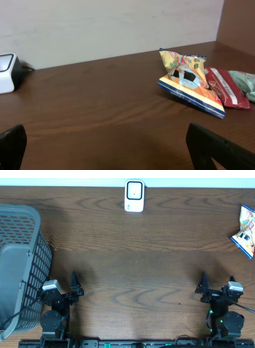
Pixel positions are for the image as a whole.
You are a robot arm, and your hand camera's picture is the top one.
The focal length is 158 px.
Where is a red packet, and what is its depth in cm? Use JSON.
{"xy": [224, 87], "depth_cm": 34.6}
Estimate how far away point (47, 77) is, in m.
0.539
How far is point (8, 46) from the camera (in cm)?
54.9
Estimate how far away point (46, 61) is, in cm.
59.5
